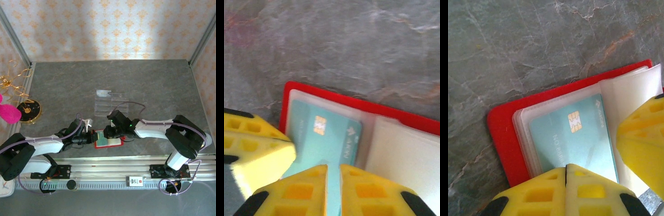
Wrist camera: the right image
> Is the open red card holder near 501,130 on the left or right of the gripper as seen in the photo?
Left
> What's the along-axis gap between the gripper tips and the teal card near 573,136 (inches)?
0.6 inches
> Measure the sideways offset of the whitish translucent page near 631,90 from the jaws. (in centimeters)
4.6 centimeters to the right
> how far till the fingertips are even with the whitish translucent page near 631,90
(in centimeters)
5.5 centimeters
